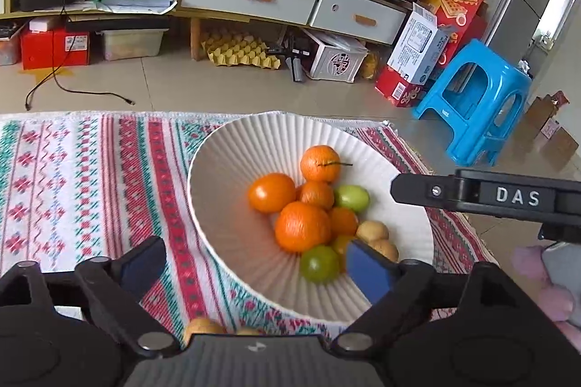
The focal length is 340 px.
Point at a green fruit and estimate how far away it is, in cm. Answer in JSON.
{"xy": [320, 263], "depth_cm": 21.7}
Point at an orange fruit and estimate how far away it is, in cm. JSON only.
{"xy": [302, 226], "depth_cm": 23.5}
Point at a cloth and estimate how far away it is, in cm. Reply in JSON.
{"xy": [53, 189], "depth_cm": 23.5}
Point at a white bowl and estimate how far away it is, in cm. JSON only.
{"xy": [247, 148], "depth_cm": 29.9}
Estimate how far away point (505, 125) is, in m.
1.214
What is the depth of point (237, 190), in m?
0.269
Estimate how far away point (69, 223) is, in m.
0.219
